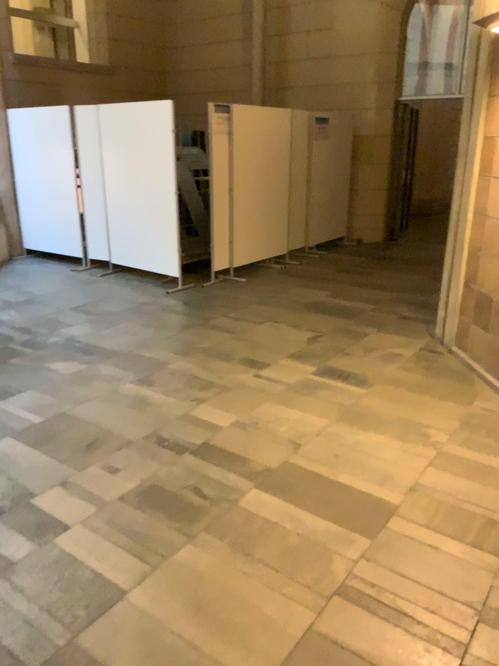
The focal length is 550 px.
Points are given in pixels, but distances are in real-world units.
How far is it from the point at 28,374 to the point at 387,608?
2829 mm

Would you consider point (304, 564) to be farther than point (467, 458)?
No

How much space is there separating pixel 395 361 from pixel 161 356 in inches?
68.6

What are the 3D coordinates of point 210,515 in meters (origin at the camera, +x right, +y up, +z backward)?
(-0.16, -0.82, -2.38)

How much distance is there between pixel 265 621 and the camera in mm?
1857

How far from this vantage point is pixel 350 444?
9.68ft

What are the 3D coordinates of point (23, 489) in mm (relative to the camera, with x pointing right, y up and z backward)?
(-1039, -753, -2531)

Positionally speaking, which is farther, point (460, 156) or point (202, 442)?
point (460, 156)

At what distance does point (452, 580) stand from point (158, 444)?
1551 millimetres

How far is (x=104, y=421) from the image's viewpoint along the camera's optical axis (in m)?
3.16

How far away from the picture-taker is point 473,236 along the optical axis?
13.0ft

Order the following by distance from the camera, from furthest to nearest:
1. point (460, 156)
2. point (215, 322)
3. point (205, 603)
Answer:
point (215, 322) → point (460, 156) → point (205, 603)

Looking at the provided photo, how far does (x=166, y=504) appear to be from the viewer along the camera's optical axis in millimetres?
2443

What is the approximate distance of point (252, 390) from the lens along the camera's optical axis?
11.8ft

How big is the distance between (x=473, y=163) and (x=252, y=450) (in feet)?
8.44

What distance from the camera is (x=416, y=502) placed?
2.48 m

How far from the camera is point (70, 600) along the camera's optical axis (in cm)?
193

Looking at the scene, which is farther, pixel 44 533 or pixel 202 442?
pixel 202 442

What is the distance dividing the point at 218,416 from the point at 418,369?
157cm

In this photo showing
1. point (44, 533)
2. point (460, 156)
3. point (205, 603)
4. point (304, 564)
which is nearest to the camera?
point (205, 603)

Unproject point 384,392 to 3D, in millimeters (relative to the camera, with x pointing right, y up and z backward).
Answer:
(885, -436, -3562)

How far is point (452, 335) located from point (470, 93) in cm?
175

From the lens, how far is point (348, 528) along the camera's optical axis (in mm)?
2311
